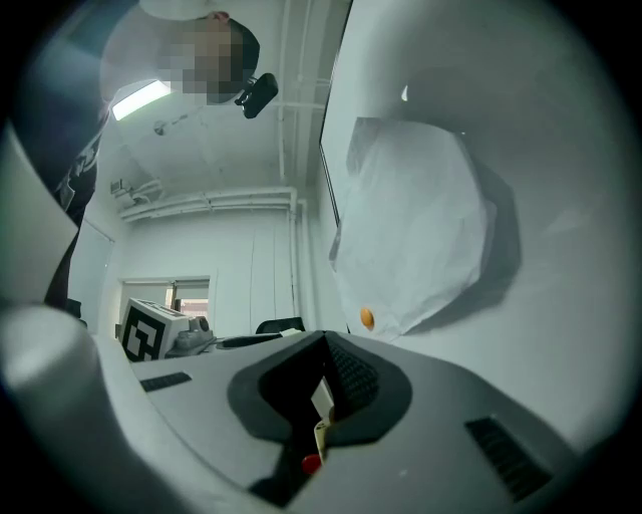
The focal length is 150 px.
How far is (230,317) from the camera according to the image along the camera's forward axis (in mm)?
1662

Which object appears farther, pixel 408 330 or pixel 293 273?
pixel 293 273

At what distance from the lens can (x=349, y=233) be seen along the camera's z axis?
25.2 centimetres

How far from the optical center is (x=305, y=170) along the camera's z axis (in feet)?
7.731

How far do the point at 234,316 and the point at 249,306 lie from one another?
0.235 meters

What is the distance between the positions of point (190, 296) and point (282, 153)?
2510 mm

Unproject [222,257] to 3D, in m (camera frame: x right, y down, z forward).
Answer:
(-1.467, 0.018, 1.957)

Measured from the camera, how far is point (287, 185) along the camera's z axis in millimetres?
2547

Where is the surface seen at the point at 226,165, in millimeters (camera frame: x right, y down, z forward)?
(-1715, -1607, 2166)

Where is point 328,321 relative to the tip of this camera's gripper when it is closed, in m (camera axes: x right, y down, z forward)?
(0.071, 0.784, 1.738)

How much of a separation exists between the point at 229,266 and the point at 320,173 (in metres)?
1.999

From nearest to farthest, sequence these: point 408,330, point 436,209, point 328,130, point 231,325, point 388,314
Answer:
point 436,209 → point 408,330 → point 388,314 → point 328,130 → point 231,325

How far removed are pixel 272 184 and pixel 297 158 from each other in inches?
32.84

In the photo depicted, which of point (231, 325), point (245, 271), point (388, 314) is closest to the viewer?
point (388, 314)

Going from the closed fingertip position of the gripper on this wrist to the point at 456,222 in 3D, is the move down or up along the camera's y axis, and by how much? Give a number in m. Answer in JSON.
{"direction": "up", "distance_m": 0.073}

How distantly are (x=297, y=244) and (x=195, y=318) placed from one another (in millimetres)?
2115

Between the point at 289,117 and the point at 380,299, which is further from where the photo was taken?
the point at 289,117

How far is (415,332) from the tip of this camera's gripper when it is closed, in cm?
9.8

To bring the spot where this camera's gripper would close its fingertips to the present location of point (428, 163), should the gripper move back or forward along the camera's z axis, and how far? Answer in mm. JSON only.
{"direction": "back", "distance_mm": 25}

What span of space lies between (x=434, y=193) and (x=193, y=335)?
25.9cm

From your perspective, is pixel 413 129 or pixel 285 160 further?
pixel 285 160

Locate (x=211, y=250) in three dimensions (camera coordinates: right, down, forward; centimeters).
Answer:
(-168.6, -8.7, 197.1)

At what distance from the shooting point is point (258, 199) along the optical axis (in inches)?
83.53

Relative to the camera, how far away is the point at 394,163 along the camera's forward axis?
0.117 m

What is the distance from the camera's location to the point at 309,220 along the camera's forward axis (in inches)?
96.30

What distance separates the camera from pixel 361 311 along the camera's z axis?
223 millimetres

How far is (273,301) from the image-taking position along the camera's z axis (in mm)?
1846
